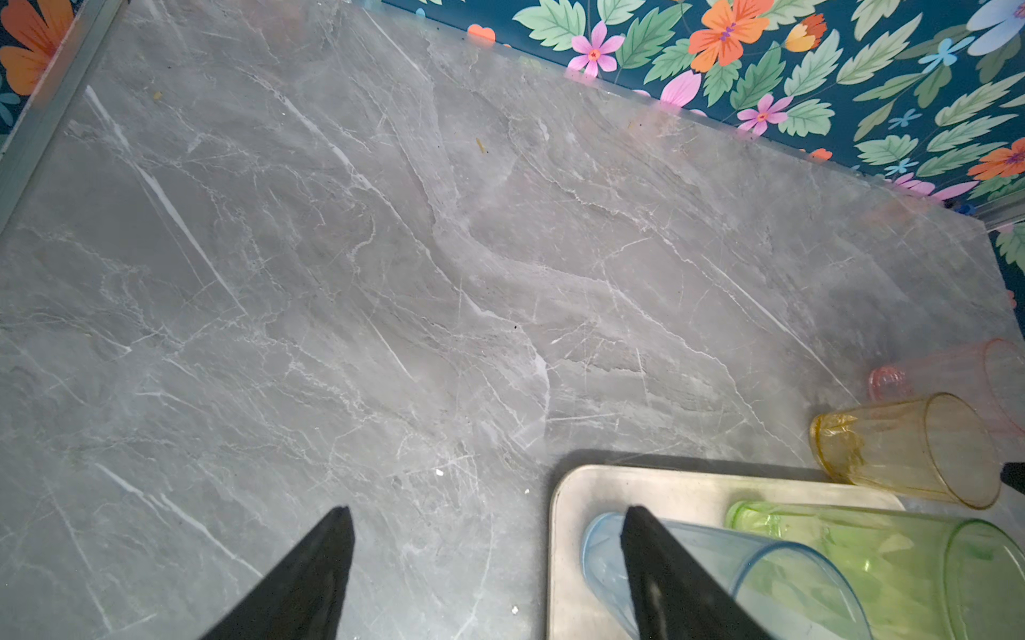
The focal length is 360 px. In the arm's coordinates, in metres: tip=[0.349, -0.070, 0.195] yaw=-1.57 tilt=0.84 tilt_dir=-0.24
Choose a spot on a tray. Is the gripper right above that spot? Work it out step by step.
Tray: pixel (688, 496)
Spot straight below the gripper: (423, 485)
Error right in the picture ~ 0.227 m
Error up in the picture ~ -0.013 m
Picture right, in the arm's axes = (cos(yaw), sin(yaw)) = (cos(-1.57), sin(-1.57)) = (0.001, -1.000)
Picture up, in the arm's axes = (-sin(yaw), cos(yaw)) = (1.000, 0.001)
Move = error right * picture right + error up * picture up = 0.227 * (0.001, -1.000) + (-0.013) * (1.000, 0.001) = (-0.013, -0.227) m
Target = tip + move = (0.349, -0.070) + (-0.013, -0.227) = (0.336, -0.297) m
Length of the move = sqrt((-0.013)**2 + (-0.227)**2) = 0.227 m
Lined up (within 0.02 m)? 0.227 >= 0.02, so no
